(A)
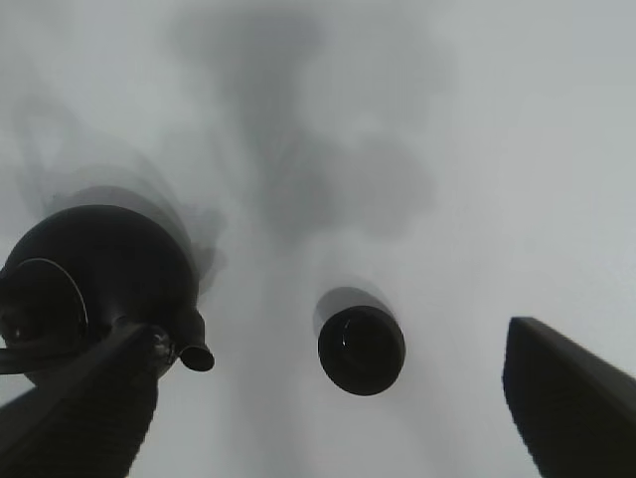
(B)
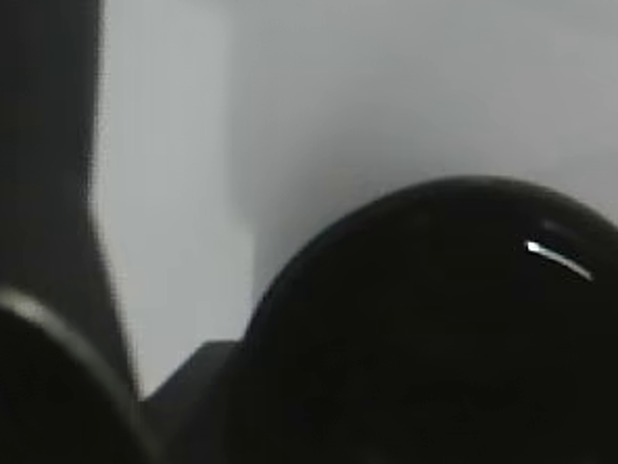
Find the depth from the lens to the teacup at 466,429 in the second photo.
12.8 cm
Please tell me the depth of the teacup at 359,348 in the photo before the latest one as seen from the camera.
29.1 cm
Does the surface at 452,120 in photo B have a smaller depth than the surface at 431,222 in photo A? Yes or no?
Yes
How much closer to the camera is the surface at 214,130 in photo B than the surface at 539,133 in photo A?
14.4 cm
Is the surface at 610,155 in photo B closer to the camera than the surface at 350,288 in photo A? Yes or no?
Yes
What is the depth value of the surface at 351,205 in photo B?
12.7 cm
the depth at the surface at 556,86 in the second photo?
12.3 cm
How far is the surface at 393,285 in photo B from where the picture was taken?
12.6 cm
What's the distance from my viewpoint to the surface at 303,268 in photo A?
31.7 cm
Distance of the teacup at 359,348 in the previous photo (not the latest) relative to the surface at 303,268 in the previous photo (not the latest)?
6.1 cm
